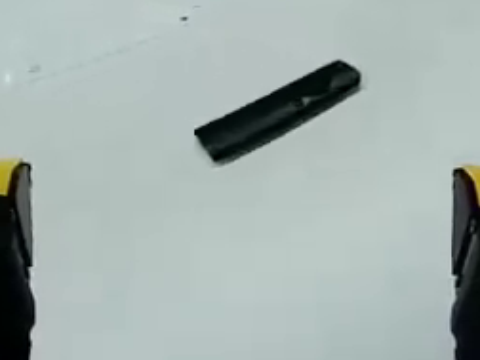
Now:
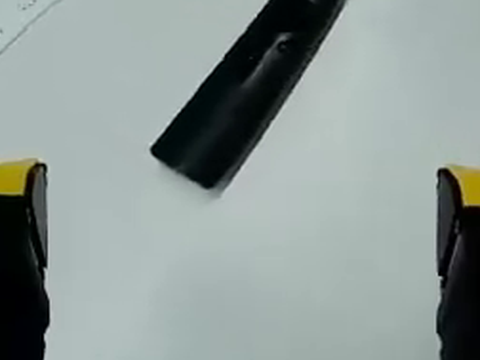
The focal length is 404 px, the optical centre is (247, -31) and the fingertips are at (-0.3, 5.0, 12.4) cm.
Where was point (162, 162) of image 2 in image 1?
[199, 141]
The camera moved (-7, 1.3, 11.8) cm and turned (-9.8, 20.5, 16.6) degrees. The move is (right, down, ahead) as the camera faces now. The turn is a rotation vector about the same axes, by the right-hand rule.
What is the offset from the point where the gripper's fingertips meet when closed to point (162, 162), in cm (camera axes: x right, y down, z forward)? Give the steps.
In image 1: (199, 141)
Lens distortion: too large to triangulate
Depth by eye ≈ 17.2 cm
Right of the camera ≈ -4.0 cm
Down from the camera ≈ 9.1 cm
From the fingertips = (right, down, depth) - fingertips = (-4.0, 9.1, 17.2) - (-0.3, 5.0, 12.4) = (-3.7, 4.1, 4.8) cm
Would the fingertips close on that exact spot? no
